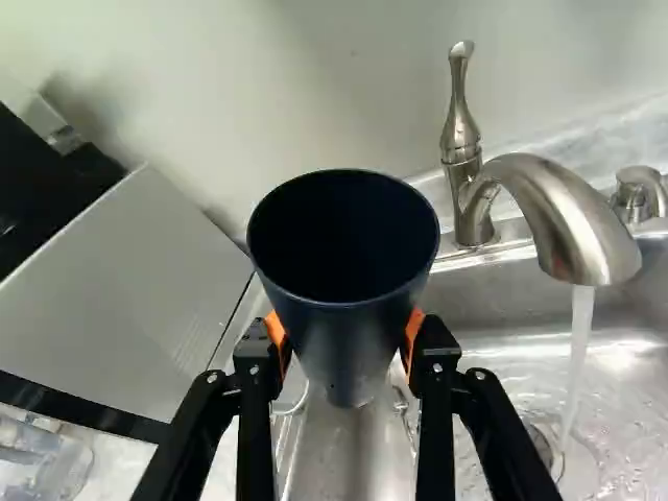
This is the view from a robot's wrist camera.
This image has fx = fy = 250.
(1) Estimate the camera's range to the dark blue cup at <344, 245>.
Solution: 14.1 cm
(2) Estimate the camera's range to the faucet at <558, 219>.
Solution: 15.8 cm
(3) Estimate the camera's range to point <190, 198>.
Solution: 53.8 cm
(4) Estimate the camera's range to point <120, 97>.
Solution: 40.8 cm
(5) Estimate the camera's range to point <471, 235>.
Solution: 37.8 cm
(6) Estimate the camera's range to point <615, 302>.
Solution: 37.0 cm
